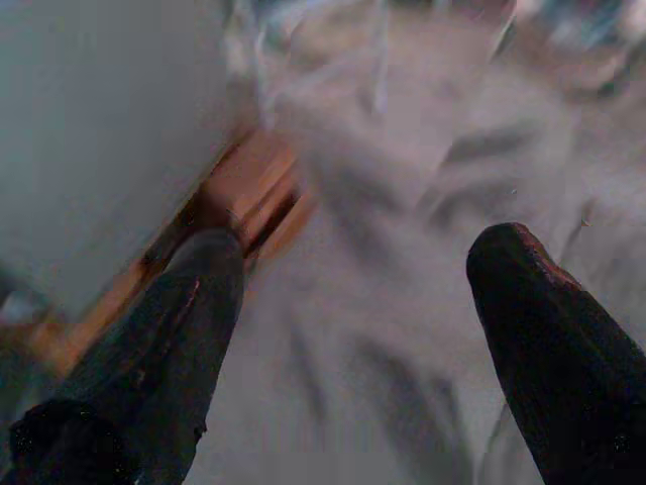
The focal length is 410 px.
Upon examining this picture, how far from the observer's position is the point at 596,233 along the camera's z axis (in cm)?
100.8

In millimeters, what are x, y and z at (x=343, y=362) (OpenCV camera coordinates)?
(40, 246, 809)

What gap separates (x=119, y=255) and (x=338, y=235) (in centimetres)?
48.9

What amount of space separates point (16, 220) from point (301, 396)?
545 millimetres

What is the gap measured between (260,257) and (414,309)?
34.8cm

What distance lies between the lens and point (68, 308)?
1.798 ft

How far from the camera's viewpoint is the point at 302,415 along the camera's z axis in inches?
29.66

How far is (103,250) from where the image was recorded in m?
0.57

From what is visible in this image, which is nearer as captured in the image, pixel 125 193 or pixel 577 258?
pixel 125 193

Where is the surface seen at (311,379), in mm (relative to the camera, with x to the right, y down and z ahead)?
(-23, 273, 789)

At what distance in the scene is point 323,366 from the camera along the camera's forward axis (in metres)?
0.80

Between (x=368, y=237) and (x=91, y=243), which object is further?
(x=368, y=237)

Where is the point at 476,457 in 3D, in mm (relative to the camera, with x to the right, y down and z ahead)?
(272, 389, 722)

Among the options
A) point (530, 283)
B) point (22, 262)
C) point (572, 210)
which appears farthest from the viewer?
point (572, 210)

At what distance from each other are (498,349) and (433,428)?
756 millimetres

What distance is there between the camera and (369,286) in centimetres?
89.1

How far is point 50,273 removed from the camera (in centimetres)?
50.0

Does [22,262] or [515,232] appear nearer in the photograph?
[515,232]

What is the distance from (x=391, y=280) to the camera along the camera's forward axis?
90.2cm

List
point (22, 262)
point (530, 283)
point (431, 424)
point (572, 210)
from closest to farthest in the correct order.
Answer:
point (530, 283)
point (22, 262)
point (431, 424)
point (572, 210)

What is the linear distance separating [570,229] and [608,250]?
3.60 inches

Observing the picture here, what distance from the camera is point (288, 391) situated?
2.546ft

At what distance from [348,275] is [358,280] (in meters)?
0.03
